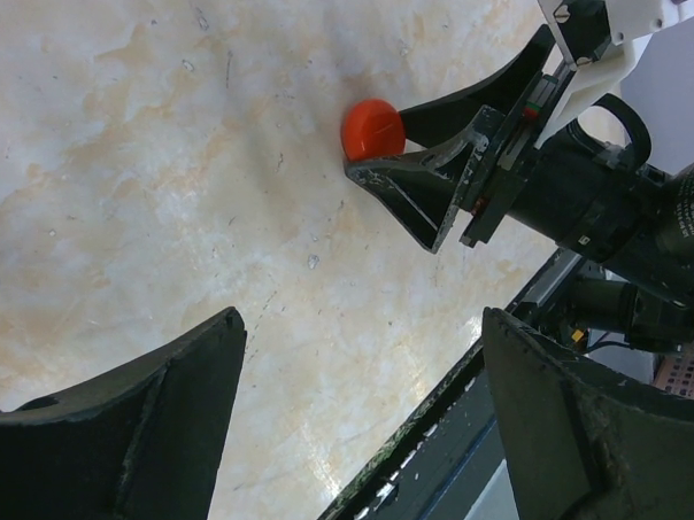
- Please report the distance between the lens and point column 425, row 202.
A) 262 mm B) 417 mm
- A
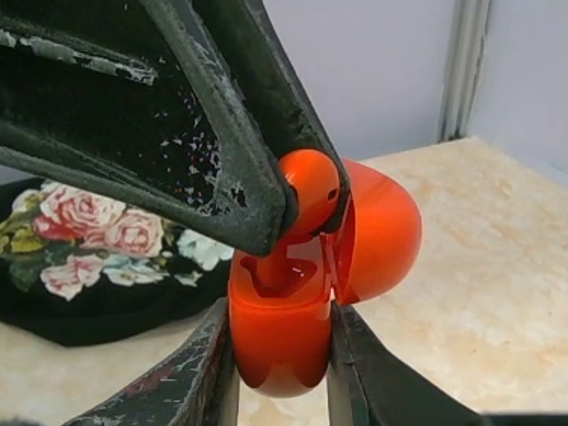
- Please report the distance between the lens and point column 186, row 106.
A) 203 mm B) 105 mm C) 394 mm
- B
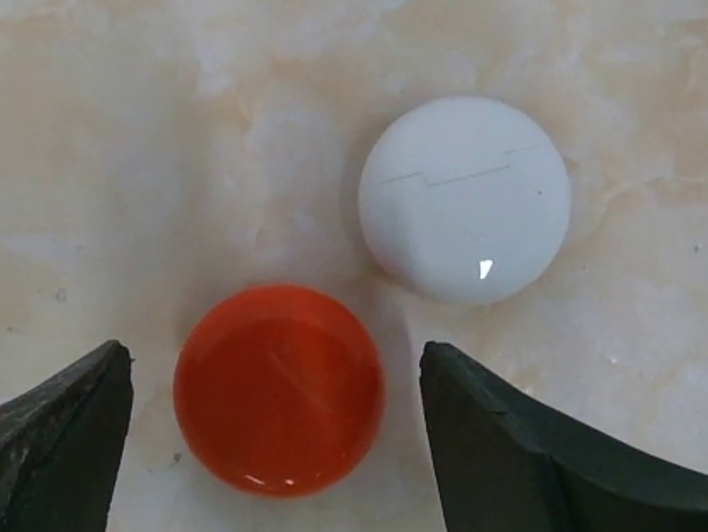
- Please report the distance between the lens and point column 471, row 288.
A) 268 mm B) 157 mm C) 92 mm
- B
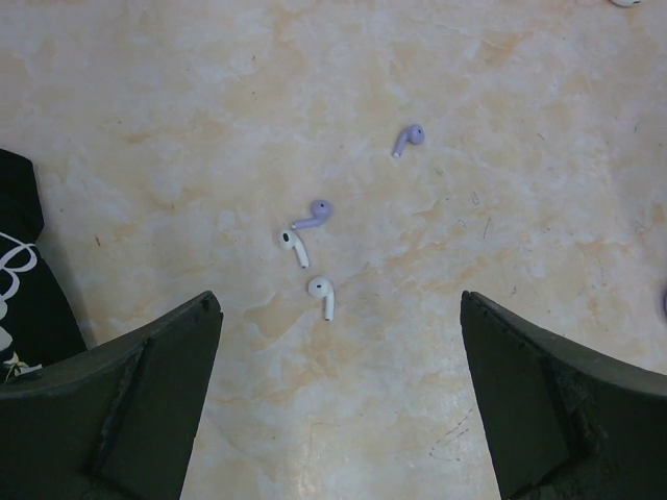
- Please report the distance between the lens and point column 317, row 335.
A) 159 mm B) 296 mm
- B
